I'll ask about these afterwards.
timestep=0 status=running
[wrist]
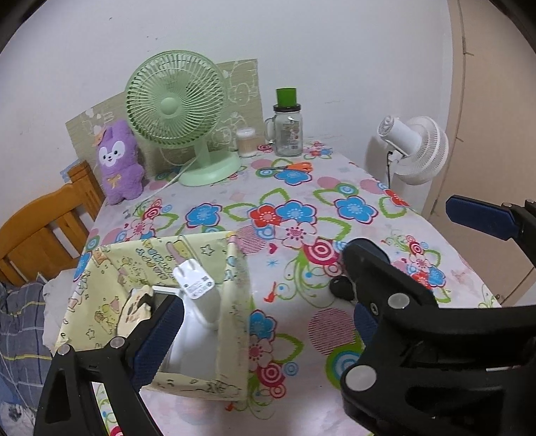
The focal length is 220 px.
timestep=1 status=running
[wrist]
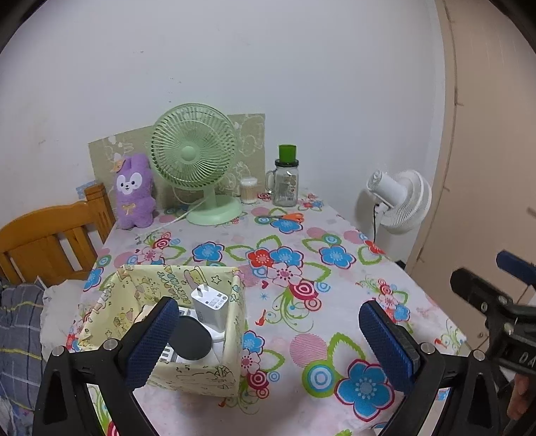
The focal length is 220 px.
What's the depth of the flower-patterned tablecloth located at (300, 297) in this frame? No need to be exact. approx. 357 mm
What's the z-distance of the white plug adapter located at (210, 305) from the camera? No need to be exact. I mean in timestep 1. approx. 243 mm
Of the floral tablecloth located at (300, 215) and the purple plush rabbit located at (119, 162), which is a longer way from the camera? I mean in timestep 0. the purple plush rabbit
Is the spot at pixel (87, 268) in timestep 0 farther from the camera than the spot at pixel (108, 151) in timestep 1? no
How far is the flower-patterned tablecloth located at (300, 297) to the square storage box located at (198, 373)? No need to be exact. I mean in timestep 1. approx. 235 mm
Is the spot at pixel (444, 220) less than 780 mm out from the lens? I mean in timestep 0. no
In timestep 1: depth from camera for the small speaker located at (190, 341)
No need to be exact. approx. 231 mm
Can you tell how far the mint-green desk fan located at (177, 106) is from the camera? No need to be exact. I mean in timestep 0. approx. 341 mm
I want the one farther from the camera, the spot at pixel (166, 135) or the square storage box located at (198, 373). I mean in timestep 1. the spot at pixel (166, 135)
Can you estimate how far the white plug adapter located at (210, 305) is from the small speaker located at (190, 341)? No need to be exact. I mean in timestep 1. approx. 57 mm
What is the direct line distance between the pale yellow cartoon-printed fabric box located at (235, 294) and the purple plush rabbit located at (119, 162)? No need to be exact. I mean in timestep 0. approx. 501 mm
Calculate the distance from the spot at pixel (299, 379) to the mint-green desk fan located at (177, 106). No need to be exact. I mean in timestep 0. approx. 455 mm
